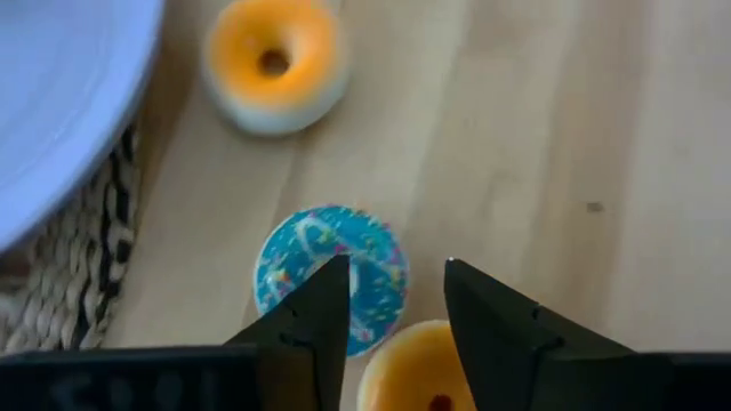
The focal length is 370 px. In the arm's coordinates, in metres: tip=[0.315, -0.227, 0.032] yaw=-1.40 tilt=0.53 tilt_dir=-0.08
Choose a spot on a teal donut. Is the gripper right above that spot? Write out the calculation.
Teal donut: at (378, 272)
Going straight down, the gripper lands at: (399, 274)
Offset right in the picture ≈ -0.006 m
Offset up in the picture ≈ 0.000 m
Picture right, in the arm's axes = (cos(yaw), sin(yaw)) = (cos(-1.40), sin(-1.40)) = (0.170, -0.985)
Picture up, in the arm's axes = (-sin(yaw), cos(yaw)) = (0.985, 0.170)
Move = offset right × picture right + offset up × picture up = -0.006 × (0.170, -0.985) + 0.000 × (0.985, 0.170) = (-0.001, 0.006) m
Target = tip + move = (0.315, -0.227) + (-0.001, 0.006) = (0.314, -0.221) m
Length of the move = √((-0.001)² + 0.006²) = 0.006 m
Lined up (within 0.02 m)? 0.006 < 0.02, so yes
